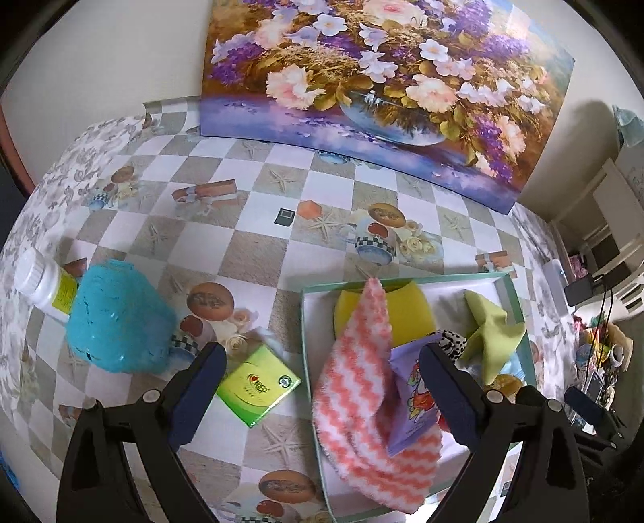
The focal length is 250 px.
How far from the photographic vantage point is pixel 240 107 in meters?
0.304

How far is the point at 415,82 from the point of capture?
0.250 meters

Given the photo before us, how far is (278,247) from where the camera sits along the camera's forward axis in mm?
271

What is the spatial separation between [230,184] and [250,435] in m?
0.299

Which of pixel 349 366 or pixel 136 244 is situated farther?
pixel 136 244

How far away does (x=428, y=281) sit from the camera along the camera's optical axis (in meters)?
0.256

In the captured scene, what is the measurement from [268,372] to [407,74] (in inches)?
15.85

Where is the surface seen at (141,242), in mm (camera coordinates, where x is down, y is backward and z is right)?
(-42, -246, -223)

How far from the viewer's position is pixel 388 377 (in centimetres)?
17.0

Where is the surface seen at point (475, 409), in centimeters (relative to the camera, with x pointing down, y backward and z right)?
(4.3, -6.0, 5.0)

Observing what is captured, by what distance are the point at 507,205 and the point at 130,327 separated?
569 mm

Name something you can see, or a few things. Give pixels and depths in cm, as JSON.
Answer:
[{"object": "checkered tabletop", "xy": [250, 209], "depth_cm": 28.7}]

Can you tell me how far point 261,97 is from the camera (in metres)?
0.292

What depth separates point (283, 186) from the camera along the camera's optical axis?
1.017 feet

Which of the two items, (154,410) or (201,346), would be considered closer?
(154,410)

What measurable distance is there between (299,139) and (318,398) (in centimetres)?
35.2

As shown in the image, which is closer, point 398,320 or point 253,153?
point 398,320

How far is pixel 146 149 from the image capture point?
0.318 m
